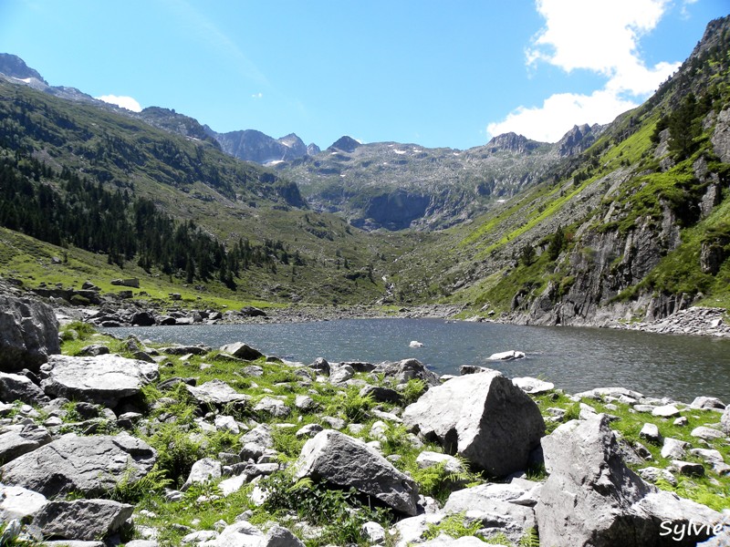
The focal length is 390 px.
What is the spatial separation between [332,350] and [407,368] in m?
25.9

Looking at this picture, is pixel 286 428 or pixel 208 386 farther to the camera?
pixel 208 386

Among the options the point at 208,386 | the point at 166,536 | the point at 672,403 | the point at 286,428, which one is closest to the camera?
the point at 166,536

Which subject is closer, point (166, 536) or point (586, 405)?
point (166, 536)

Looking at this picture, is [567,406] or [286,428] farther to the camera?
[567,406]

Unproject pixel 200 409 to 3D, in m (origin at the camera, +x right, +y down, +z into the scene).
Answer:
(-6.11, 5.06, 14.38)

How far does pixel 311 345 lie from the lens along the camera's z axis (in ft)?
182

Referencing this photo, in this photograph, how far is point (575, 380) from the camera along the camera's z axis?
95.1 ft

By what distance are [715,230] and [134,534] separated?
8173 centimetres

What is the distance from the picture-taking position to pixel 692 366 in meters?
31.4

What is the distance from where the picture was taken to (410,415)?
13.9m

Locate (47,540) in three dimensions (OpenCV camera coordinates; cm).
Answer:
(-454, 382, 555)

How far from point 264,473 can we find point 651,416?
659 inches

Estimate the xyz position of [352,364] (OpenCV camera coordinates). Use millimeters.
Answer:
(-940, 6930, 29578)

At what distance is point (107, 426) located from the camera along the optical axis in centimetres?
1062

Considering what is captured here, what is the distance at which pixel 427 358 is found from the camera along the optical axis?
136 feet

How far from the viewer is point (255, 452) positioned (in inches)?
410

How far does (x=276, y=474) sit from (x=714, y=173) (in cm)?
9206

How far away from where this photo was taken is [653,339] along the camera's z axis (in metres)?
48.6

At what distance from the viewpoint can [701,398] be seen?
761 inches

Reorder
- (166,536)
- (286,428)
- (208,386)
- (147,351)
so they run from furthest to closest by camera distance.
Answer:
(147,351), (208,386), (286,428), (166,536)

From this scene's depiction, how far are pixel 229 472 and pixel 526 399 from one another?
8.47 m

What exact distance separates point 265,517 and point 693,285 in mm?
72117
